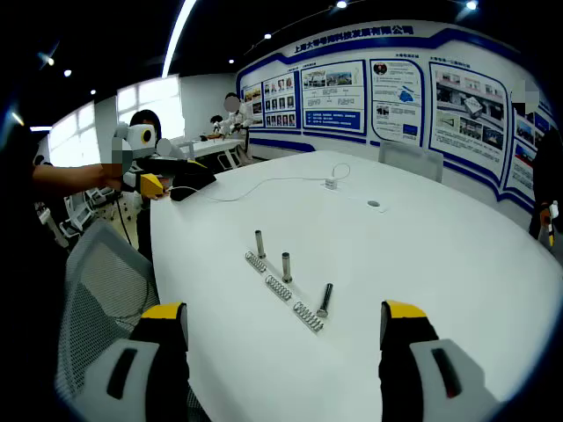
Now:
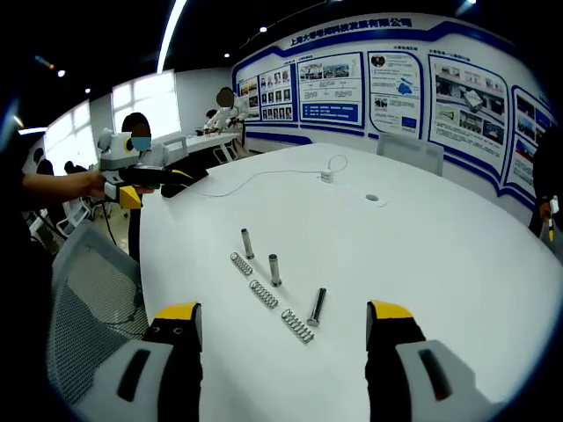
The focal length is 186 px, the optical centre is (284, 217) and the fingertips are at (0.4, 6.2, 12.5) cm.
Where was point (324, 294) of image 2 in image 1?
[331, 289]
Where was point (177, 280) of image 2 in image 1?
[191, 277]
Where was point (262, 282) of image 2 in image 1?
[276, 278]
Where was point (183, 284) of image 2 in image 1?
[198, 281]
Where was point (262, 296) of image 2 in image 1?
[277, 290]
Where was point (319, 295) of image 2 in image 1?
[327, 290]
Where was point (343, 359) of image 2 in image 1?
[352, 346]
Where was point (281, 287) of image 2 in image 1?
[291, 283]
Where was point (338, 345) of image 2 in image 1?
[346, 333]
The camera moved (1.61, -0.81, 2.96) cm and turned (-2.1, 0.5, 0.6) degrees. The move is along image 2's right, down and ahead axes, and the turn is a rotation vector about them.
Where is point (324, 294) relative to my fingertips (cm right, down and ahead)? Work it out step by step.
Same point in image 1: (331, 289)
Lens distortion: too large to triangulate
Estimated depth ~ 24.3 cm
Right of the camera ~ 5.6 cm
Down from the camera ~ 10.9 cm
From the fingertips = (right, down, depth) - fingertips = (5.6, 10.9, 24.3) - (0.4, 6.2, 12.5) = (5.2, 4.7, 11.8) cm
Would the fingertips close on that exact spot? no
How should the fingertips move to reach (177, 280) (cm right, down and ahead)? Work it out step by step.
Same point in image 1: (191, 277)
Lens distortion: too large to triangulate
Estimated depth ~ 27.6 cm
Right of the camera ~ -19.0 cm
Down from the camera ~ 11.0 cm
From the fingertips = (right, down, depth) - fingertips = (-19.0, 11.0, 27.6) - (0.4, 6.2, 12.5) = (-19.4, 4.8, 15.1) cm
Would the fingertips close on that exact spot? no
